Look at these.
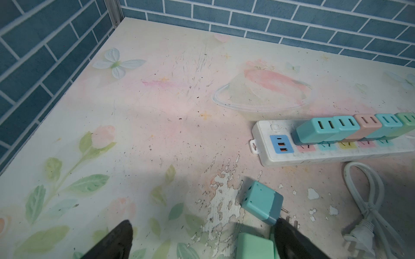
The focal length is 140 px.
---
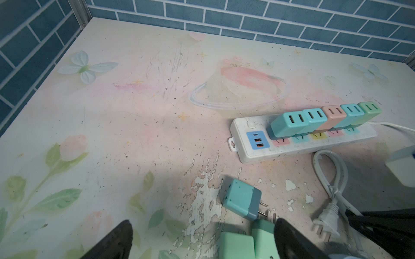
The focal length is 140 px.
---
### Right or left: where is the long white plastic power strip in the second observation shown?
Right

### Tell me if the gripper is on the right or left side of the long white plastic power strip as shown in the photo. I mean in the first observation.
Left

